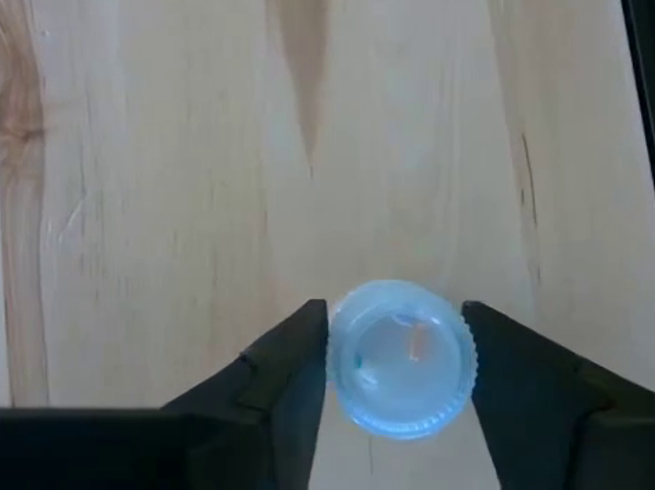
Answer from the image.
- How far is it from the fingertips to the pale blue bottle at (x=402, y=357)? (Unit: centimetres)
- 1.6 centimetres
